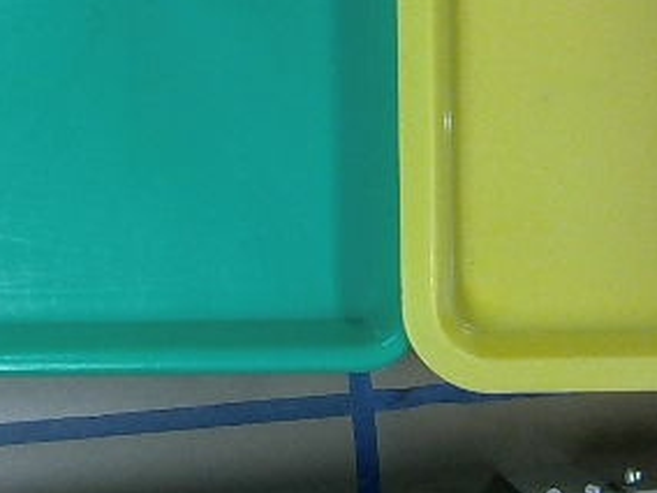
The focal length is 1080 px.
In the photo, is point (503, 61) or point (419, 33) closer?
point (419, 33)

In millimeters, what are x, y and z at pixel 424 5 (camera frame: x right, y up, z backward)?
(39, 98, -443)

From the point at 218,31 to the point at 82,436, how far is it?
188mm

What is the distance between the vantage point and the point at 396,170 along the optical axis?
0.47m

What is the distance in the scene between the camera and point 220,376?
471 millimetres

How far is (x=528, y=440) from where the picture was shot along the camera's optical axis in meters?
0.47

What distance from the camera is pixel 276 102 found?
1.538 ft

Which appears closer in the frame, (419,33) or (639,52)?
(419,33)

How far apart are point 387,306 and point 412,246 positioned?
3.5cm

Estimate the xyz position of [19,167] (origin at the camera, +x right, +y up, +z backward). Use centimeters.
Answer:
(-13.6, 3.5, -46.8)

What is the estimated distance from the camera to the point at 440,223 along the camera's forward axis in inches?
17.70

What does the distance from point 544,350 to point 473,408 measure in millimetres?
44

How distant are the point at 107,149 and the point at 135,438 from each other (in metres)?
0.13

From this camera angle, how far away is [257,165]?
1.537 feet

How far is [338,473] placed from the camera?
47.3 centimetres

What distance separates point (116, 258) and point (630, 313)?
0.23 meters

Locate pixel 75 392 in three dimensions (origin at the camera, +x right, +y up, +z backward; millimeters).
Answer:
(-112, -65, -471)

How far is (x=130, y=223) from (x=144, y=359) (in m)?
0.06

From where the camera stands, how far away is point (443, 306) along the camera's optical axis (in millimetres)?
450

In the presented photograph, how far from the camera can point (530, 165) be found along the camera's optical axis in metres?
0.47
